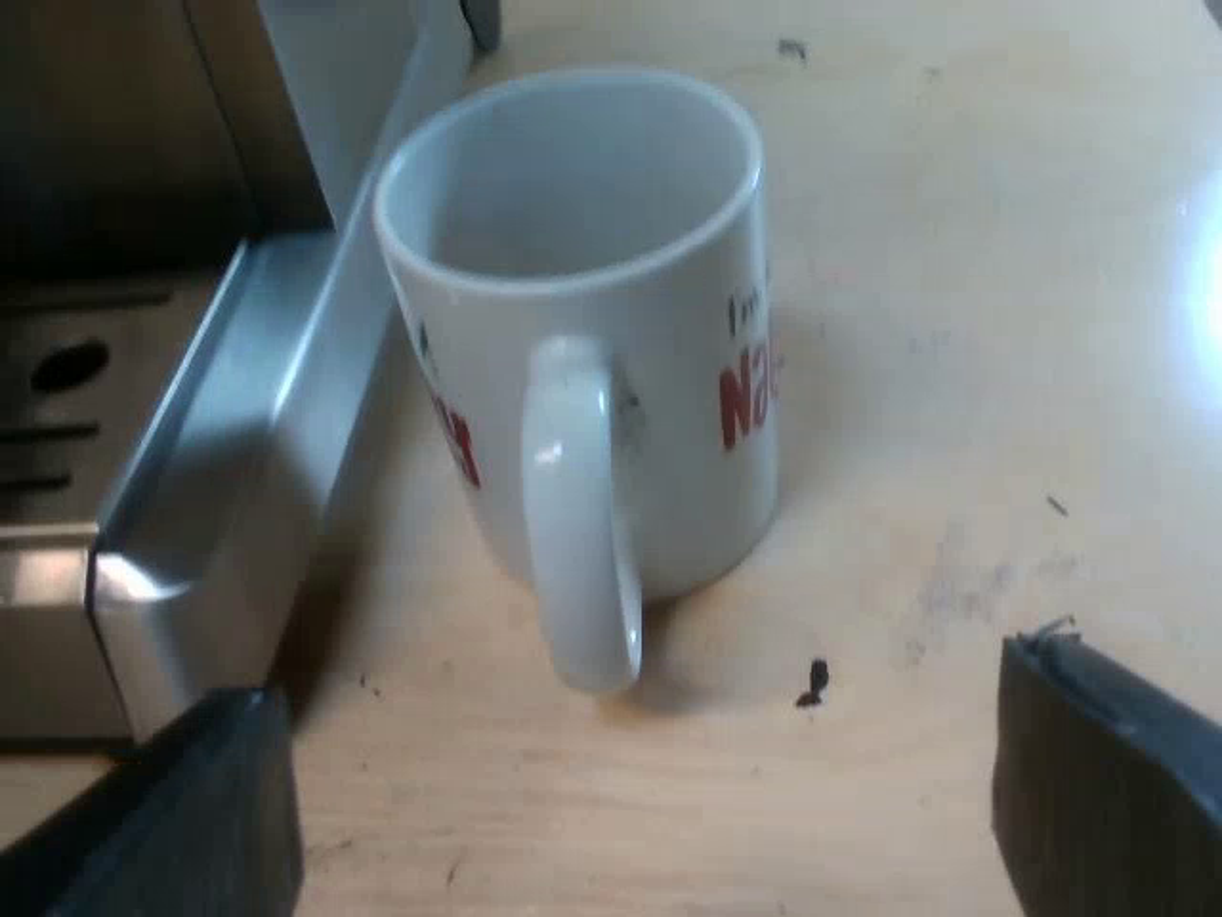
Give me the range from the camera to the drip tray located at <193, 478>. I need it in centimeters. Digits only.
25.3
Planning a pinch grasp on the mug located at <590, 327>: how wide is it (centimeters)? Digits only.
7.6
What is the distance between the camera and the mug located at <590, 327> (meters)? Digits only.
0.222
